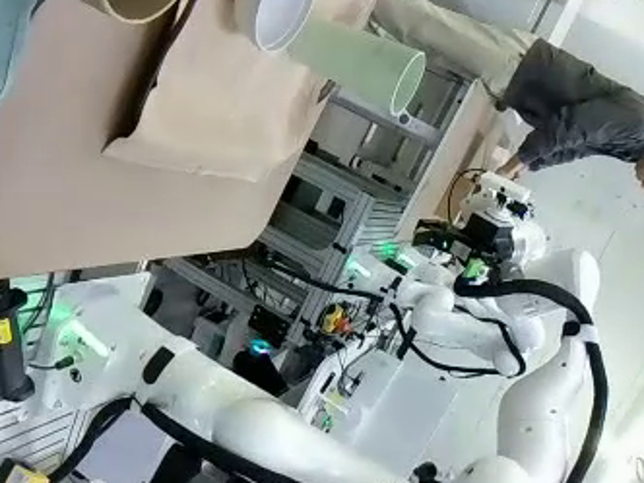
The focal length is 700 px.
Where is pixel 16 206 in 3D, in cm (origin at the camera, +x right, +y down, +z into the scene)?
(-27.2, -3.5, 58.9)

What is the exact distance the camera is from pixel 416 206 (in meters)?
2.25

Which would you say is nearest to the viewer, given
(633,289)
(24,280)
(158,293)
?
(24,280)

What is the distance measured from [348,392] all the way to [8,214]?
2190 mm

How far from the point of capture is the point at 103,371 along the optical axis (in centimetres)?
98.7

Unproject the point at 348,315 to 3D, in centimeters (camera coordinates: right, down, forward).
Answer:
(9.7, 27.4, 261.9)

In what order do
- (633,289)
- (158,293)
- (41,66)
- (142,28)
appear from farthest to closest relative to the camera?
(633,289) → (158,293) → (142,28) → (41,66)

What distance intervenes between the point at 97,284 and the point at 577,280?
733mm

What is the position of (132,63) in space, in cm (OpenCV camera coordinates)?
(-17.9, -17.1, 64.0)

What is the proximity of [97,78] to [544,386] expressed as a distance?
2.572ft

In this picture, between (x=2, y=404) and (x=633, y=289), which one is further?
(x=633, y=289)

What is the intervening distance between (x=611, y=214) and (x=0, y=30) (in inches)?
190.35

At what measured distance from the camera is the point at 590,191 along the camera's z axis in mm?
4787

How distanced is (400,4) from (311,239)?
104.3 cm

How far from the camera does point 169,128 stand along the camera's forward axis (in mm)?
721

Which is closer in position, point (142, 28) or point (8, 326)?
point (142, 28)

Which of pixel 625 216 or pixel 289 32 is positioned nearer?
pixel 289 32

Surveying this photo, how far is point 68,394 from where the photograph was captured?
3.337 feet

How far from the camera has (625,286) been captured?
4656 mm

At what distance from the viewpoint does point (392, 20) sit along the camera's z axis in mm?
2808

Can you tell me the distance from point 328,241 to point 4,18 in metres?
2.20

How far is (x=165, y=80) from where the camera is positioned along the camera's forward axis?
68.1 centimetres

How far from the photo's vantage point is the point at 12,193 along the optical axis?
1.890 feet
